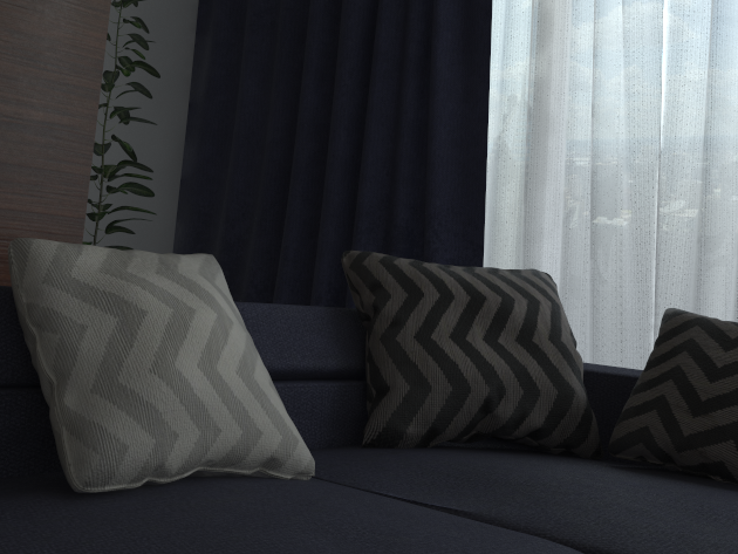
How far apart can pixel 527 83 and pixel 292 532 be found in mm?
2409

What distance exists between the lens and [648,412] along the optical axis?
2.30m

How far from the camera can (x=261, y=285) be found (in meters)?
4.19

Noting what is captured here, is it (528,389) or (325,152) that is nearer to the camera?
(528,389)

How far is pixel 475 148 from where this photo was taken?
3.56 m

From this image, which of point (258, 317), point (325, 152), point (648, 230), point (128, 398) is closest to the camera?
point (128, 398)

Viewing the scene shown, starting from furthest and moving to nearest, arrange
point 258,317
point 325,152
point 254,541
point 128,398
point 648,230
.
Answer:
1. point 325,152
2. point 648,230
3. point 258,317
4. point 128,398
5. point 254,541

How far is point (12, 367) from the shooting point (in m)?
1.76

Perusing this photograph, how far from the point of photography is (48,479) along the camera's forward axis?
67.8 inches

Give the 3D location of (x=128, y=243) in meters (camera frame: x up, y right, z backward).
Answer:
(0.14, -1.02, -4.37)

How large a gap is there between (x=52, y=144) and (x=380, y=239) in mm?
1342

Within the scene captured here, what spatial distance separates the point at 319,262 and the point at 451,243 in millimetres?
572

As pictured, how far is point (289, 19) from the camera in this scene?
4.15 meters

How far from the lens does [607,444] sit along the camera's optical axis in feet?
8.39

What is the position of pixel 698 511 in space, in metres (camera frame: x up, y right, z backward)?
(-0.38, 0.55, -1.82)

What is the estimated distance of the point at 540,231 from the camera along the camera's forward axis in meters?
3.44

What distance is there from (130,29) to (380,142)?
4.23 ft

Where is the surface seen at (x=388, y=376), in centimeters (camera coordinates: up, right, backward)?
(-22, 4, -235)

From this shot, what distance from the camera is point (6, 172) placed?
2.79 metres

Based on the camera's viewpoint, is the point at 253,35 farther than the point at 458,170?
Yes

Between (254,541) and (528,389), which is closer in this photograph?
(254,541)

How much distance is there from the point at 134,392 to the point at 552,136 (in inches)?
85.0

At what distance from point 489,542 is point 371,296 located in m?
0.97
